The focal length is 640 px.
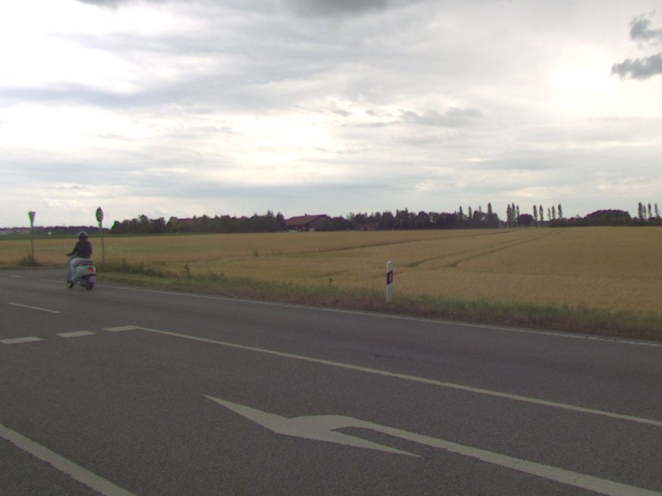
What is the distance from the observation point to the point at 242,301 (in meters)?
16.0

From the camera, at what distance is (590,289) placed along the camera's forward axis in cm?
1762

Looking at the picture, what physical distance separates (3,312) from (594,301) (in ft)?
42.5

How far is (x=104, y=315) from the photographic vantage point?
13345mm

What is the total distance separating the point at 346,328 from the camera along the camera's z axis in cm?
1079

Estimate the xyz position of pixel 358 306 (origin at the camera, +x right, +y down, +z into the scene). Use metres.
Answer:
(0.61, 1.20, 13.50)

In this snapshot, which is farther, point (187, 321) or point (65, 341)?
point (187, 321)

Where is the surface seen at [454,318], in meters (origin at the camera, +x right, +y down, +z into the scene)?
(2.29, 1.27, 11.64)

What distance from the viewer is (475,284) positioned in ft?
66.4

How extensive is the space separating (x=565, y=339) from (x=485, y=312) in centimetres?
249

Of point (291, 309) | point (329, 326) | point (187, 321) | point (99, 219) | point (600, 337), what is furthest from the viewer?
point (99, 219)

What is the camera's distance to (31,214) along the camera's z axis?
34761 mm

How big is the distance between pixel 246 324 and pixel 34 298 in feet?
29.0

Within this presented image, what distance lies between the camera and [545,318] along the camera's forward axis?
1059cm

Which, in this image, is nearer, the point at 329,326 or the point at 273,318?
the point at 329,326

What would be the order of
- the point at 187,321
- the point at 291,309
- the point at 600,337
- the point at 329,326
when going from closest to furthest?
the point at 600,337 → the point at 329,326 → the point at 187,321 → the point at 291,309

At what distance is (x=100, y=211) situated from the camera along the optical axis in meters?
28.1

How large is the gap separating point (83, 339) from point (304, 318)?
152 inches

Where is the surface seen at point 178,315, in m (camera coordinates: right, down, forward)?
(-2.96, 1.28, 13.02)

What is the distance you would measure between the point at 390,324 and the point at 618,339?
12.4ft

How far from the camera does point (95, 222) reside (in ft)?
92.8

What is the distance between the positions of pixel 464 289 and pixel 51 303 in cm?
1090

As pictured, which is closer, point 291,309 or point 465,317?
point 465,317
